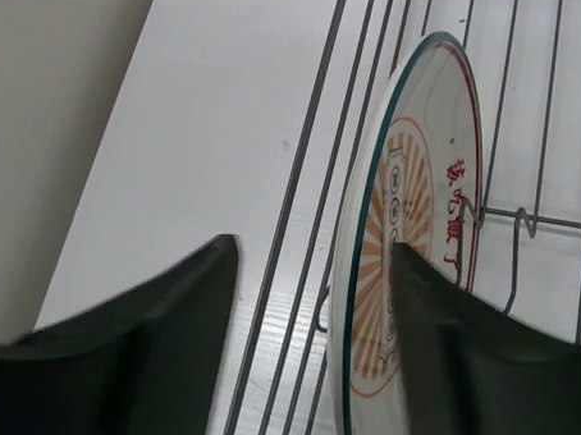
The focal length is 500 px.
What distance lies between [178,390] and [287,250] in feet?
0.830

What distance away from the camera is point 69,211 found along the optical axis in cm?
41.1

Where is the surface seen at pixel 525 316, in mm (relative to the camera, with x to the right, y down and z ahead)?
(144, 61, 300)

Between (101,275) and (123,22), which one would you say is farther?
(123,22)

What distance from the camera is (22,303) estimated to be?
0.393 m

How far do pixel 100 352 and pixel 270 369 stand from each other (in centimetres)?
27.3

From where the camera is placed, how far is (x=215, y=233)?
36.9 centimetres

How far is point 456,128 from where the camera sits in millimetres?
245

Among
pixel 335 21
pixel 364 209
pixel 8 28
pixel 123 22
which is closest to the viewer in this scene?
pixel 364 209

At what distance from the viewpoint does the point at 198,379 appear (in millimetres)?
112

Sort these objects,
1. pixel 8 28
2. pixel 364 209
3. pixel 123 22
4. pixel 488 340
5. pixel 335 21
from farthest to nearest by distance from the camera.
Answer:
pixel 123 22
pixel 335 21
pixel 8 28
pixel 364 209
pixel 488 340

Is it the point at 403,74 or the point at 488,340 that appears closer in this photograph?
the point at 488,340

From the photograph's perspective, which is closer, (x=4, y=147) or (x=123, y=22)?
(x=4, y=147)

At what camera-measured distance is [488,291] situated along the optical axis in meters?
0.310

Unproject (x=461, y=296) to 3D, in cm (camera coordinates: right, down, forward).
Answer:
(3.4, 1.5, 9.7)

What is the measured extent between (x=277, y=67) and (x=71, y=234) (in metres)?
0.204

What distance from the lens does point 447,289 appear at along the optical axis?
3.93 inches

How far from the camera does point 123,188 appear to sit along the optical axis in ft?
1.304

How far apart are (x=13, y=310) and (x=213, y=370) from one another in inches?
12.81

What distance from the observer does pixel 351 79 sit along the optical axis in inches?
14.65

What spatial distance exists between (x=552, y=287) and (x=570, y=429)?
0.296 meters

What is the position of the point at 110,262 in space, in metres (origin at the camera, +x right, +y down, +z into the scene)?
(-0.131, 0.033, 0.383)

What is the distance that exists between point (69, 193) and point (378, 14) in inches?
11.14
